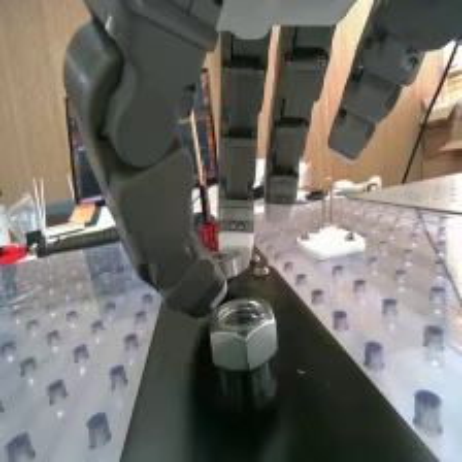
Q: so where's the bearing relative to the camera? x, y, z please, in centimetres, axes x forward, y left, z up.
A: (14.5, 0.0, -1.3)
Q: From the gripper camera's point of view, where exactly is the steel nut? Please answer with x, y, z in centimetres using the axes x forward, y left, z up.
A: (7.4, -0.3, -2.2)
